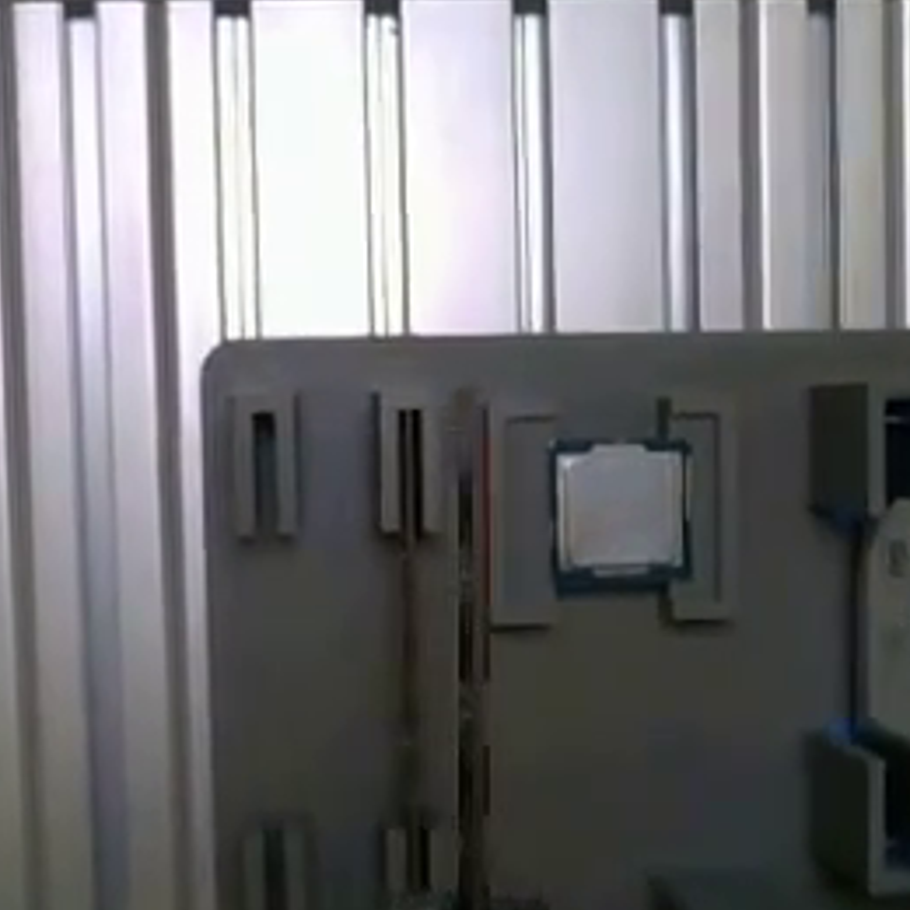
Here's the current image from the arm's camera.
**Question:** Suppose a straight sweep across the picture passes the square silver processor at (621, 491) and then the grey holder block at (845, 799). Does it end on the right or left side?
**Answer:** right

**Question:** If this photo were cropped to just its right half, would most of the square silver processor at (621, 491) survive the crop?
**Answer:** yes

